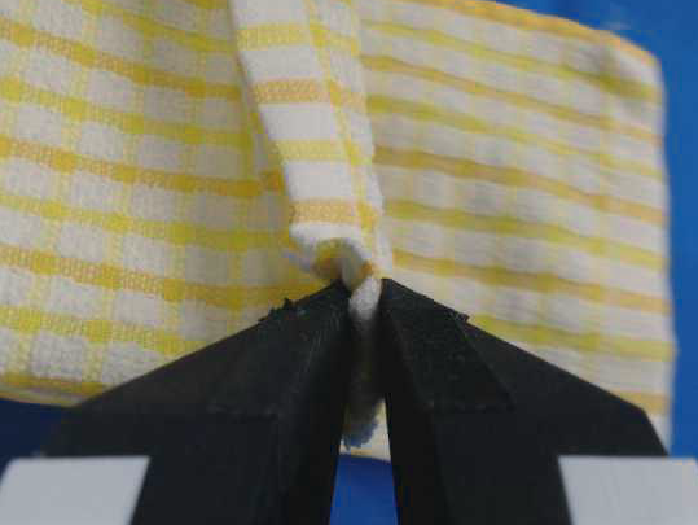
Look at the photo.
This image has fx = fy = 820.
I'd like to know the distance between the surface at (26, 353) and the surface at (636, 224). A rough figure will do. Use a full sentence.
The distance of the surface at (26, 353) from the surface at (636, 224) is about 15 cm.

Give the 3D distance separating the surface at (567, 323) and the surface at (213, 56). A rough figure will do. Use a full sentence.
The vector from the surface at (567, 323) to the surface at (213, 56) has a length of 11 cm.

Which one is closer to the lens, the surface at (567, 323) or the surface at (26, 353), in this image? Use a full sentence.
Of the surface at (26, 353) and the surface at (567, 323), the one nearer the lens is the surface at (26, 353).

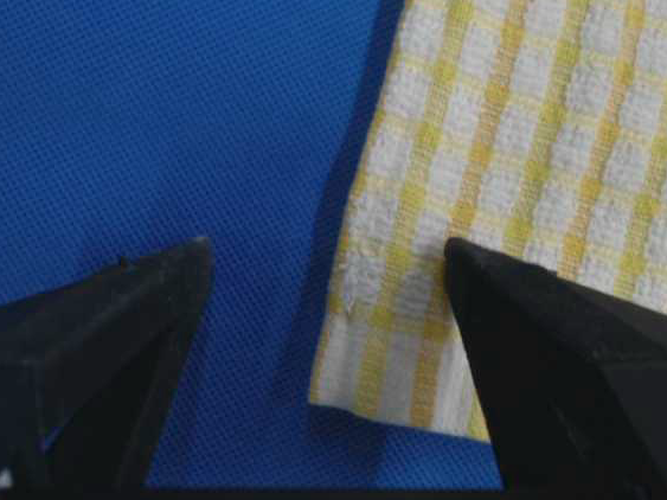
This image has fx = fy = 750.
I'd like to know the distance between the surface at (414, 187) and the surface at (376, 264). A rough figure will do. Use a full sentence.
The distance of the surface at (414, 187) from the surface at (376, 264) is about 2 cm.

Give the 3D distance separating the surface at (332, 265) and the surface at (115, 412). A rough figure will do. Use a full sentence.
The vector from the surface at (332, 265) to the surface at (115, 412) has a length of 6 cm.

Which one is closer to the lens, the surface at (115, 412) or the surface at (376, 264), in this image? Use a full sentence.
Of the surface at (376, 264) and the surface at (115, 412), the one nearer the lens is the surface at (115, 412).

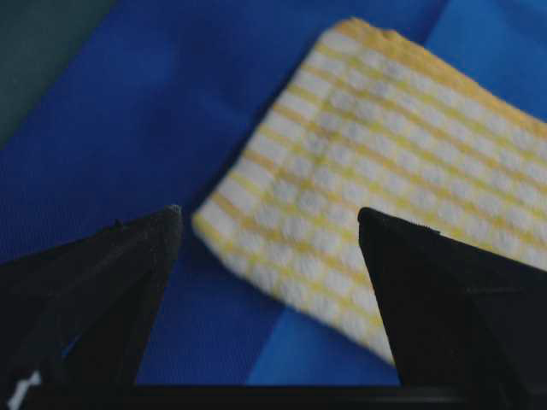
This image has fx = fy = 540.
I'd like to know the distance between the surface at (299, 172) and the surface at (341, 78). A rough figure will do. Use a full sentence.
The distance of the surface at (299, 172) from the surface at (341, 78) is about 5 cm.

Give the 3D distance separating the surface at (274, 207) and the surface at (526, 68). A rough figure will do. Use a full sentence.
The vector from the surface at (274, 207) to the surface at (526, 68) has a length of 15 cm.

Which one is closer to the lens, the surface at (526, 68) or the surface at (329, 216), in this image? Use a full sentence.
Of the surface at (329, 216) and the surface at (526, 68), the one nearer the lens is the surface at (329, 216).

